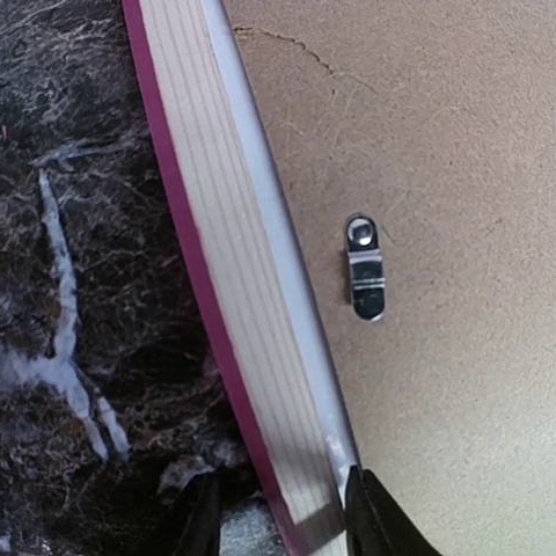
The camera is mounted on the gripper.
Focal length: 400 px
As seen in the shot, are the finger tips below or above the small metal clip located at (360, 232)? below
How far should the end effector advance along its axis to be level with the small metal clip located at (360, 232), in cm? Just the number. 4.1
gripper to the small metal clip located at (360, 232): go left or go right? right
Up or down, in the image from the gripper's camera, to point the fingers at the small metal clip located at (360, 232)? up
